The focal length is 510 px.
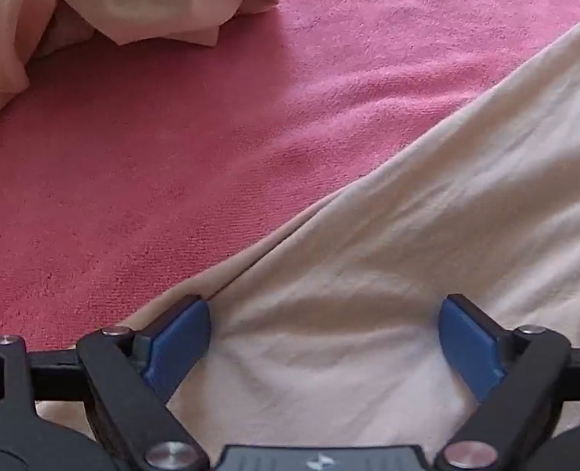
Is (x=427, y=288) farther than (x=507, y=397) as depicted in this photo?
Yes

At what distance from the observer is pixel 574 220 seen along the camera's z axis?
0.513 feet

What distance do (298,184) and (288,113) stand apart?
35 mm

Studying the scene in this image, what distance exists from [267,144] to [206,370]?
0.089 meters

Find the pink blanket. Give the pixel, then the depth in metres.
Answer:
(117, 180), 0.188 metres

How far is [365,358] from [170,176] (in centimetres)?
9.8

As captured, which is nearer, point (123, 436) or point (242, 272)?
point (123, 436)

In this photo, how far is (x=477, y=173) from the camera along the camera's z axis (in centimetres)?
16.5

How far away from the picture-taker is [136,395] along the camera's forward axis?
0.077 m

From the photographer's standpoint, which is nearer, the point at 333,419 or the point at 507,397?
the point at 507,397

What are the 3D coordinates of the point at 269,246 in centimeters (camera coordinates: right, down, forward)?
(-0.7, 0.3, 16.5)

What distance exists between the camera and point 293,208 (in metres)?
0.178

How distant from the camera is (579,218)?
0.156m

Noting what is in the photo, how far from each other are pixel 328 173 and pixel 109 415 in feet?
0.429

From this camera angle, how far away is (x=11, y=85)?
191 millimetres

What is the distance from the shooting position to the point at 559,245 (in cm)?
15.3

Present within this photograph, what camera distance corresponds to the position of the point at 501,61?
8.49 inches

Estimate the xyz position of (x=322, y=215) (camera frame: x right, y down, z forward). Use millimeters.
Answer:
(10, -6, 160)
